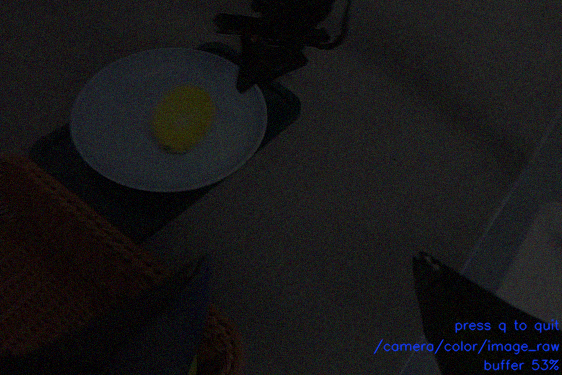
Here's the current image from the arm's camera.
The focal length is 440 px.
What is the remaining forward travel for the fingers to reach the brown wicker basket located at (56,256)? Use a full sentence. In the pointing direction, the distance still to close between the jaws and the brown wicker basket located at (56,256) is 22.6 cm.
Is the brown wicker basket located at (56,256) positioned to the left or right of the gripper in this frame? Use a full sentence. To reach the brown wicker basket located at (56,256), the hand has to go left.
